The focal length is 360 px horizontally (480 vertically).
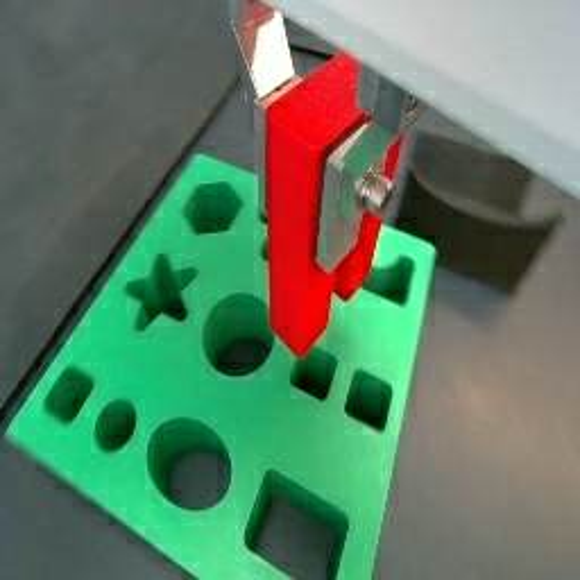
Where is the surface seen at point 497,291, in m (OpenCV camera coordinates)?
(0.202, -0.001, 0.332)

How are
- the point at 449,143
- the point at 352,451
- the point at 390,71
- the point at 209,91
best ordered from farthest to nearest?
the point at 209,91 → the point at 449,143 → the point at 352,451 → the point at 390,71

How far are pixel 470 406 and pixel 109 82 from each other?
0.412 m

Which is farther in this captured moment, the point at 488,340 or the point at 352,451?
the point at 488,340

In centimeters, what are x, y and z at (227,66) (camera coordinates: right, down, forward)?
(-8.0, -24.5, 51.1)

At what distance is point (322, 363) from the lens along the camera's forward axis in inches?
10.20

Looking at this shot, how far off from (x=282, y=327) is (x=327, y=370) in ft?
0.284

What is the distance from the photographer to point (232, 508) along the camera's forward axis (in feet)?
0.674

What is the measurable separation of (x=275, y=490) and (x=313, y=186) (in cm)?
17.8

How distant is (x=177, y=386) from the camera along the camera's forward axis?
0.240 m

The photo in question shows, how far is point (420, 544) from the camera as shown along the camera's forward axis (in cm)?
23.9

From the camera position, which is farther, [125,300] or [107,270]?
[107,270]

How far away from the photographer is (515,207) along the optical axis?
1.202 feet

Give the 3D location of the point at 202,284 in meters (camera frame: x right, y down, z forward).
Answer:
(-0.063, -0.005, 0.278)

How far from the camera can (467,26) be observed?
6.4cm

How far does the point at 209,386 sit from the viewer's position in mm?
239

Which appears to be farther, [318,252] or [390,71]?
[318,252]

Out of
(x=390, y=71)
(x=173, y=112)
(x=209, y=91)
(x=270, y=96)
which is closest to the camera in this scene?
(x=390, y=71)

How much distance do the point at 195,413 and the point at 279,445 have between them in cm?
5.7

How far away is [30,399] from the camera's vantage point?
0.777 ft

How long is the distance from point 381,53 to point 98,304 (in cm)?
26.0

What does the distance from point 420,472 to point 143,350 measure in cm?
21.2

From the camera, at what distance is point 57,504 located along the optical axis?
254 millimetres
